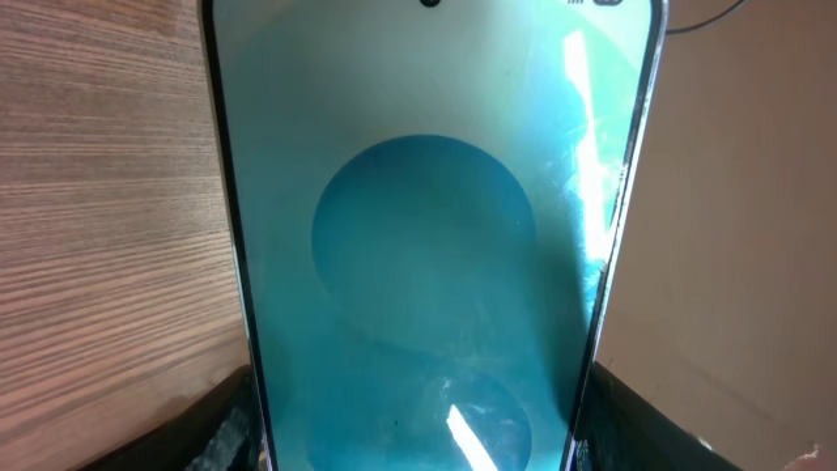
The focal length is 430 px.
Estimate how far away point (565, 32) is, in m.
0.06
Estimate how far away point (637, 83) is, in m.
0.07
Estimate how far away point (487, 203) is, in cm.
7.2
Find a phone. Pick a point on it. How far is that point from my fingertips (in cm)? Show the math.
Where the fingertips would meet: at (415, 386), depth ≈ 9.5 cm
Phone: at (432, 119), depth ≈ 6.7 cm
Forward = object depth - fingertip depth = 6.7 - 9.5 = -2.8 cm
Right of the fingertips ≈ 0.3 cm
Down from the fingertips ≈ -5.2 cm
Distance = sqrt(forward^2 + right^2 + down^2) = sqrt((-2.8)^2 + 0.3^2 + (-5.2)^2) = 5.9 cm
